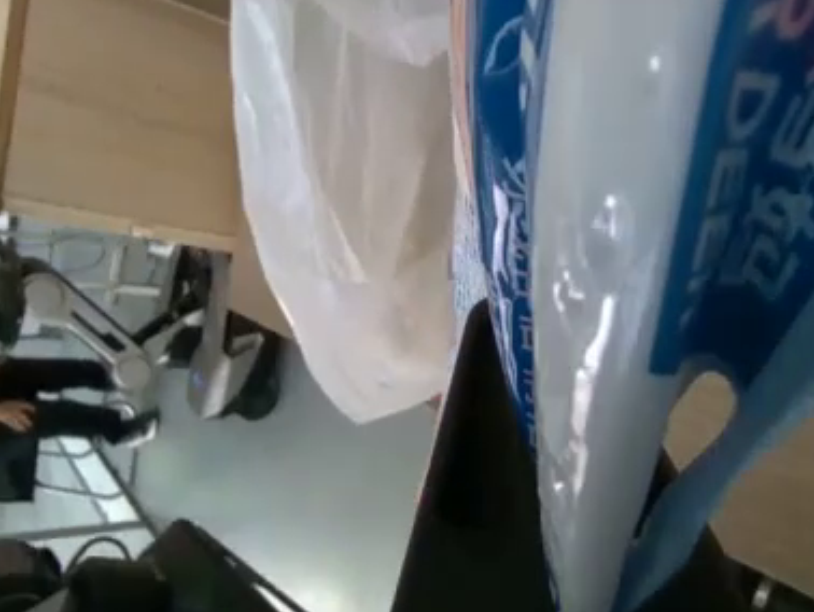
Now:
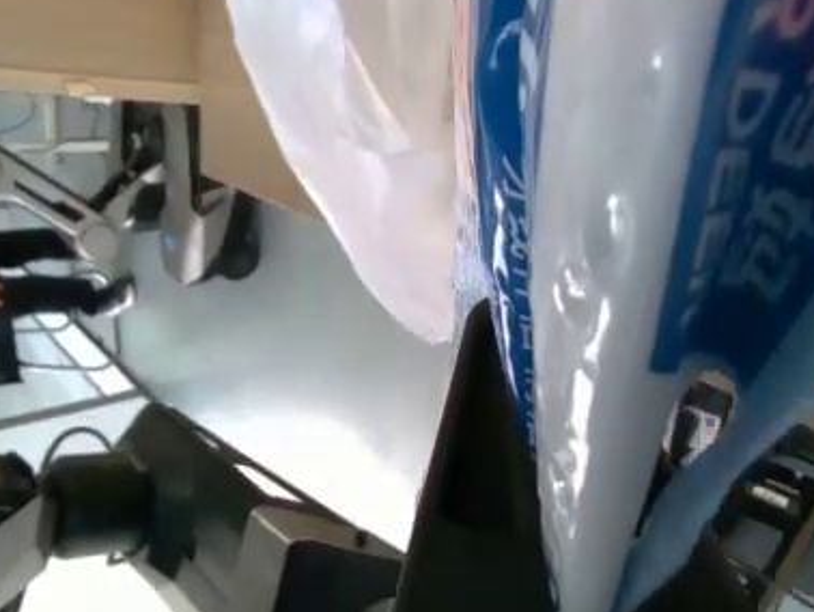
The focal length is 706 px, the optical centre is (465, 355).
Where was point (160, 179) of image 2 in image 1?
[199, 323]
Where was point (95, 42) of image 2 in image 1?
[161, 199]
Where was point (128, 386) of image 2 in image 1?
[132, 517]
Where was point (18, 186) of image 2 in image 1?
[75, 315]
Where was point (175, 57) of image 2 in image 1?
[219, 215]
